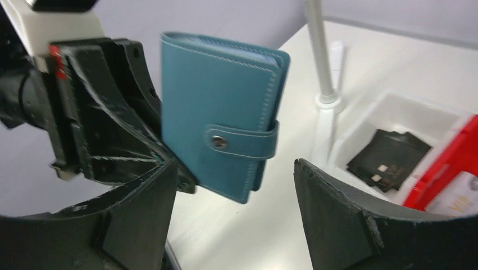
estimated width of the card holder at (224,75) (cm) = 7.9
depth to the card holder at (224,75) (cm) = 14.0
